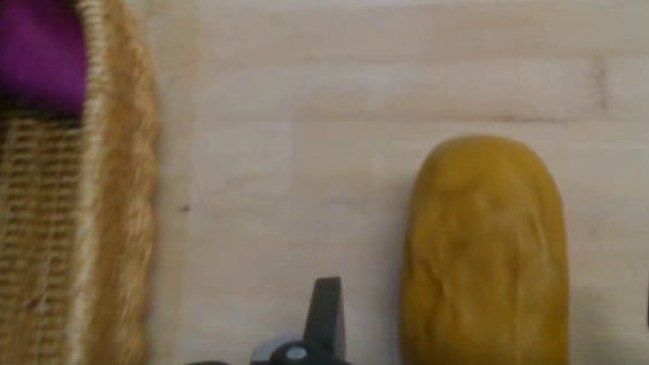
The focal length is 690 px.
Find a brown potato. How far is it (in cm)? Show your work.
Position in the image: (486, 262)
Opposite edges: (401, 270), (568, 270)
Apparent span = 568 - 401 = 167 px
True span ≈ 4.8 cm
Depth = focal length * true span / apparent span = 690 * 4.8 / 167 = 19.8 cm
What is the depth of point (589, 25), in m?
0.266
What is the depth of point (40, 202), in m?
0.288
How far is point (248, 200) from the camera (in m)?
0.276
